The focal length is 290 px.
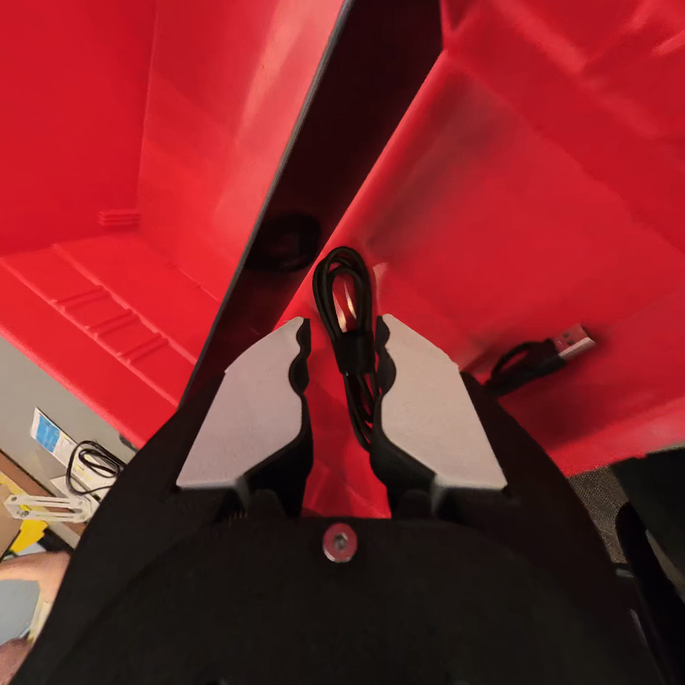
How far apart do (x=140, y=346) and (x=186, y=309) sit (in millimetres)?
40

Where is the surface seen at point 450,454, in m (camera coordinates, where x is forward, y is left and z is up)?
(0.067, -0.025, -0.026)

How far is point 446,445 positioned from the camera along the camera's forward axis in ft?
0.228

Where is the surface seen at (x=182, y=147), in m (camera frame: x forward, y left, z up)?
(0.169, 0.094, 0.115)

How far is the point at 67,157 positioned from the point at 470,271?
0.220 m

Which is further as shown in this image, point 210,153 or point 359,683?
point 210,153

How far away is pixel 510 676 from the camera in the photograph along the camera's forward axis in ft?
0.120

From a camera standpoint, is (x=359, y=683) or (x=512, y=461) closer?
(x=359, y=683)

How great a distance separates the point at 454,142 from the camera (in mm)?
120

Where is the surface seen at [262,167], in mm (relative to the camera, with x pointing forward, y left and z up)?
(158, 44, 96)

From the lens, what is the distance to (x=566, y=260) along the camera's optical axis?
0.409ft

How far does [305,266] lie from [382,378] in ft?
0.255

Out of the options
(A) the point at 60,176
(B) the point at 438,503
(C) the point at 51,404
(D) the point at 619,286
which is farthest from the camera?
(C) the point at 51,404

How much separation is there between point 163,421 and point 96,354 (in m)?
0.053

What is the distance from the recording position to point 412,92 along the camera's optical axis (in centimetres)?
10.7

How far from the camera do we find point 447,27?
0.091 meters

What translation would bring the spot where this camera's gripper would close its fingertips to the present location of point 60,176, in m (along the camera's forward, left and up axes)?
(0.014, 0.154, 0.080)

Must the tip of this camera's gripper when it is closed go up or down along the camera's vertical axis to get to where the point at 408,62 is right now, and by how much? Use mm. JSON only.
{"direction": "up", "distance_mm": 77}

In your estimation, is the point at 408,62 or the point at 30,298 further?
the point at 30,298

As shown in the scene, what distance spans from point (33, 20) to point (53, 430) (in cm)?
74.6

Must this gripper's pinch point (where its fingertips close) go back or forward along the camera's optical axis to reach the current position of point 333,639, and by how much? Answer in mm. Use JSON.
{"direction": "back", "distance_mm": 104}

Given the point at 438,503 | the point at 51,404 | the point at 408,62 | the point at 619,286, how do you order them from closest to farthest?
the point at 438,503
the point at 408,62
the point at 619,286
the point at 51,404

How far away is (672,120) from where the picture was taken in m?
0.061

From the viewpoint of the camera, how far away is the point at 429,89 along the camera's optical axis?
0.115 m

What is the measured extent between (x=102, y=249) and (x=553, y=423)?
27.8 cm

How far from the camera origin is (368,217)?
0.485ft

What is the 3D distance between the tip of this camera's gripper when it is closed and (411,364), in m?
0.055
